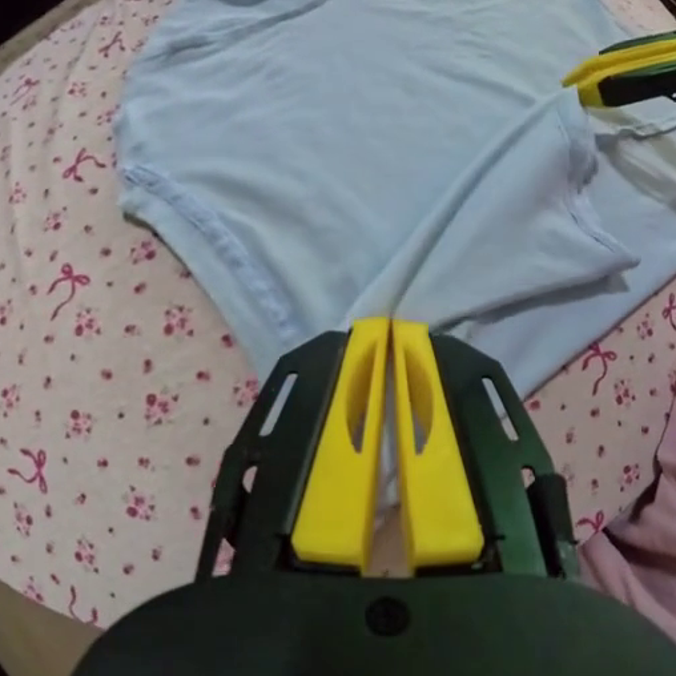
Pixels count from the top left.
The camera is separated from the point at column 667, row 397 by 0.177 metres.
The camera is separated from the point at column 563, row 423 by 0.172 metres.
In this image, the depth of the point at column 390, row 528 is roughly 0.161 metres.
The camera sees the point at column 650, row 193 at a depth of 0.202 metres.
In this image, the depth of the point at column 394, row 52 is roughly 0.212 metres.
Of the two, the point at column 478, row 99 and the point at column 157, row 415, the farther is the point at column 478, row 99.
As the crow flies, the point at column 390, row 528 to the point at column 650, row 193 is 0.288 metres.
